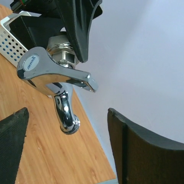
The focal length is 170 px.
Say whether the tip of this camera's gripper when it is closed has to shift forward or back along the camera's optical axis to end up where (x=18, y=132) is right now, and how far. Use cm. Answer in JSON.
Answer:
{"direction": "back", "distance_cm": 3.1}

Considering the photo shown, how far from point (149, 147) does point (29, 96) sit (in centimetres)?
49.2

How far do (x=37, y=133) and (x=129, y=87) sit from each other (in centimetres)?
42.3

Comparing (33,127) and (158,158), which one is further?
(33,127)

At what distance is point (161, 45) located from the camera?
66.9cm

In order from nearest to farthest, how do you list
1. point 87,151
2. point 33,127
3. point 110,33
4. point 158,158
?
point 158,158 < point 33,127 < point 87,151 < point 110,33

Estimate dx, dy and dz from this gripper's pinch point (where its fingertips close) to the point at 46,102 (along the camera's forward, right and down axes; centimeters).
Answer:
(42.2, -14.1, 1.7)

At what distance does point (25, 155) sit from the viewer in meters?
0.397

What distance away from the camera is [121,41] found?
72.6 centimetres

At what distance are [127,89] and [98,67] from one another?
16.5 cm

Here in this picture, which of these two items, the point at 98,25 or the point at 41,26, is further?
the point at 98,25

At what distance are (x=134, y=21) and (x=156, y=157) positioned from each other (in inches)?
28.82

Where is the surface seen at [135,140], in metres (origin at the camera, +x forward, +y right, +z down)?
(0.086, 0.022, 0.025)

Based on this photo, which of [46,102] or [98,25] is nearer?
[46,102]

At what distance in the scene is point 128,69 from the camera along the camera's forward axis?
71.6 cm

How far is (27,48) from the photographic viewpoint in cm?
18.0

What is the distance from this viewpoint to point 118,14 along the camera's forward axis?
2.393ft

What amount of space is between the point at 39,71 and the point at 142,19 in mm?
688

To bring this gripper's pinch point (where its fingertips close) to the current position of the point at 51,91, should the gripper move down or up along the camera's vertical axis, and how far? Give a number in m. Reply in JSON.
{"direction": "up", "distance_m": 0.019}

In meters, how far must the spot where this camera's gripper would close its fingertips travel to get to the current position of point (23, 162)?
0.315

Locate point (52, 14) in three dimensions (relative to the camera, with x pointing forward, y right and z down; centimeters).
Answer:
(21.2, -5.3, -10.2)

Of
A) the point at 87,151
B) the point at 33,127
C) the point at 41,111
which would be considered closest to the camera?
the point at 33,127

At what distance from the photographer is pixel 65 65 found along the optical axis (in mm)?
159

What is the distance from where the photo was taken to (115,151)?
0.125 meters

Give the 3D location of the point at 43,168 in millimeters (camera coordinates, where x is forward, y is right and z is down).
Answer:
(424, -129, 204)

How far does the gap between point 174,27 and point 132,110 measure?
1.165 ft

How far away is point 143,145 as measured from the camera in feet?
0.253
